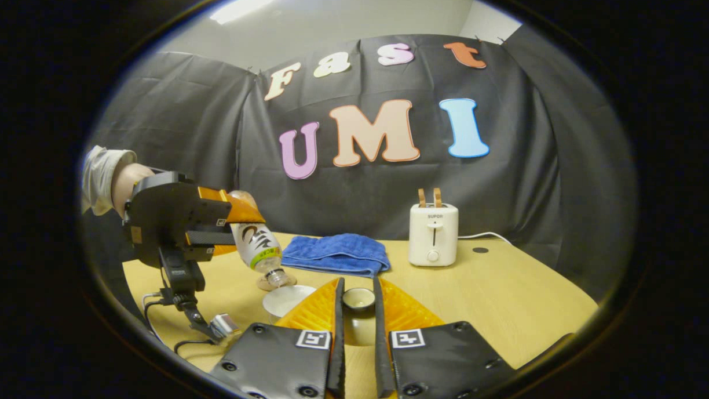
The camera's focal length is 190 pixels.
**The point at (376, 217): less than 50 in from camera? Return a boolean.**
True

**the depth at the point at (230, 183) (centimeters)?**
100.0 cm.

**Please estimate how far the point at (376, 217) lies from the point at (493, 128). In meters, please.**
0.657 m.

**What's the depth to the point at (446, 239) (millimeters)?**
392 mm.

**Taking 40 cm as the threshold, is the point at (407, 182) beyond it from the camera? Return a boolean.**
True

